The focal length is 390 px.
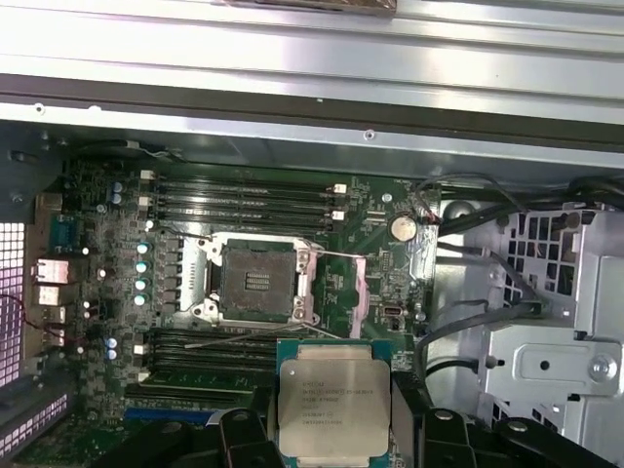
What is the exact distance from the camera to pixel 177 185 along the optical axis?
31.0cm

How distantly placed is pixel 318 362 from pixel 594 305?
0.20 meters

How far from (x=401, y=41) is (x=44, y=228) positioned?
0.33 m

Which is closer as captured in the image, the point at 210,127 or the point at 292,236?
the point at 210,127

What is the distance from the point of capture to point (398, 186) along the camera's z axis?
12.45 inches

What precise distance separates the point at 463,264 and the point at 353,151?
17.3cm

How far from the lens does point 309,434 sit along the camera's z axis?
145 mm

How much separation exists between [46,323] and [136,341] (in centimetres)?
7.2

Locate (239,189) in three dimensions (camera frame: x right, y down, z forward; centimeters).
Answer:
(-5.9, -4.0, 31.2)

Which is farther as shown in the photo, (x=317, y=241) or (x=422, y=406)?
(x=317, y=241)

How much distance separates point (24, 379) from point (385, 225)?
0.30 m

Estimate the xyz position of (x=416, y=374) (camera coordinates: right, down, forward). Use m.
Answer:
(0.086, 0.112, 0.316)

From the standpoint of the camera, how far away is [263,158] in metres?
0.27

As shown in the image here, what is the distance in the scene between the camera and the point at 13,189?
234 mm

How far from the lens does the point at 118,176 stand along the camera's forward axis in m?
0.31

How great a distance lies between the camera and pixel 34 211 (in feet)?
0.92

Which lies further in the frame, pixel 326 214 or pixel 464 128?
pixel 326 214

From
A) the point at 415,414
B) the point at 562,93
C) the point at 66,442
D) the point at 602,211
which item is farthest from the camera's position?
the point at 562,93

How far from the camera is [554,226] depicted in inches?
10.50

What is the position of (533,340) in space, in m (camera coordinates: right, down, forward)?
(0.138, 0.063, 0.238)

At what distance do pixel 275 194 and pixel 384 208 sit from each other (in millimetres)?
90

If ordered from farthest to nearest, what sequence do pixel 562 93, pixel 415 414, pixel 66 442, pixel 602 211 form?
1. pixel 562 93
2. pixel 66 442
3. pixel 602 211
4. pixel 415 414

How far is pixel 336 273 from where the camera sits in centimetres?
31.8
